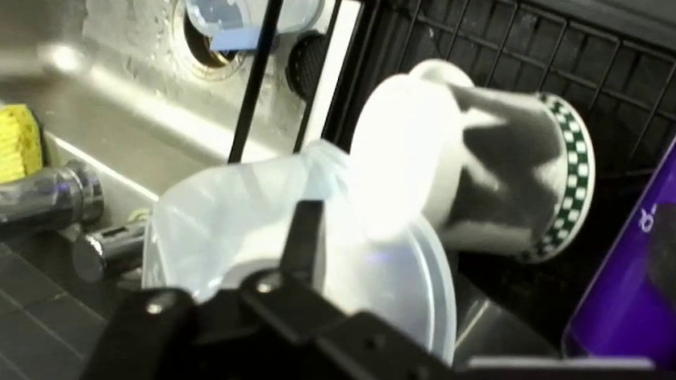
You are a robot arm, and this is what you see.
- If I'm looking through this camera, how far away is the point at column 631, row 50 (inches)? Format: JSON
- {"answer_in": 11.1}
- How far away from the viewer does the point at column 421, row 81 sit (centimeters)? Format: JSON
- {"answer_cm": 24.7}
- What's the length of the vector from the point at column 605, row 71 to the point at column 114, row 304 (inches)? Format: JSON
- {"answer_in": 20.1}
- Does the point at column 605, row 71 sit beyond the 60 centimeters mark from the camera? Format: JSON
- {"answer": false}
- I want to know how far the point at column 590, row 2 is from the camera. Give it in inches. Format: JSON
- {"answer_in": 12.7}
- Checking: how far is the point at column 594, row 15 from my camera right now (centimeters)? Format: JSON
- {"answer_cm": 32.3}
